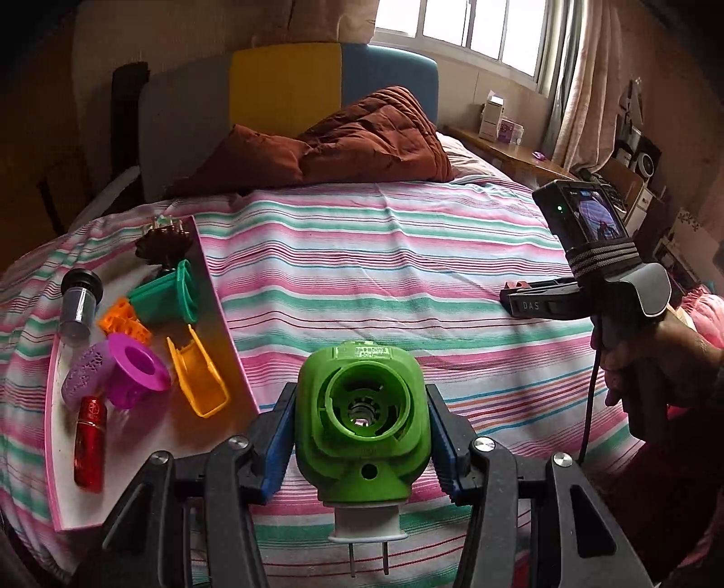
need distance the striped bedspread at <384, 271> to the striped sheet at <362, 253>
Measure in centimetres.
Around 3.6 centimeters
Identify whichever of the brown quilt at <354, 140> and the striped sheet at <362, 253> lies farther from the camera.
The brown quilt
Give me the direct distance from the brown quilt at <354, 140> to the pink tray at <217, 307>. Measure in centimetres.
Around 37.4 centimeters
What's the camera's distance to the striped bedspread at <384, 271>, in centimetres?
Around 27.9 centimeters
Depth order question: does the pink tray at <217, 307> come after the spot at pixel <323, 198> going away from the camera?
No
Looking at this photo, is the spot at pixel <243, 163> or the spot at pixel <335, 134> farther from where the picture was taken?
The spot at pixel <335, 134>
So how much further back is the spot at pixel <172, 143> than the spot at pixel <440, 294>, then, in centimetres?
Around 38.9 centimeters
